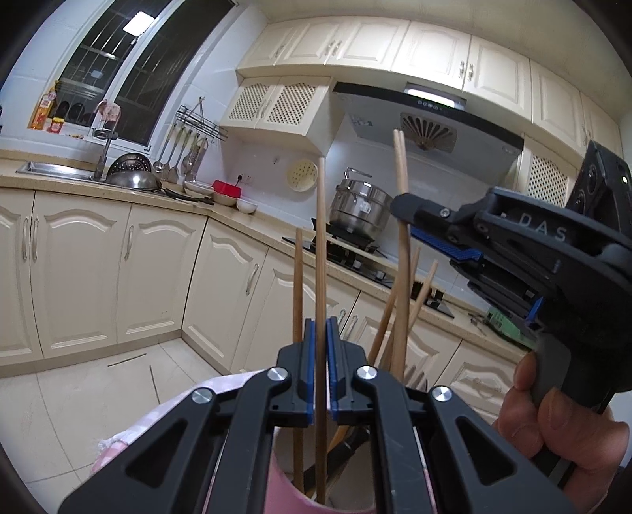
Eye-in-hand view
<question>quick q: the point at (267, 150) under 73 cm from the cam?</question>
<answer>No.</answer>
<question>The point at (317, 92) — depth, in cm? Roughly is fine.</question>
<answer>115 cm.</answer>
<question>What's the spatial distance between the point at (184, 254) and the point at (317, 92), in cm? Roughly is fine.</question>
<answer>114 cm.</answer>
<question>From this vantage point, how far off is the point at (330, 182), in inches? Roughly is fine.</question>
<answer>58 in.</answer>
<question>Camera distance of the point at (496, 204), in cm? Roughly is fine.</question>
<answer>7 cm.</answer>
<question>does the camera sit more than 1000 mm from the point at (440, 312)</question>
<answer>No.</answer>
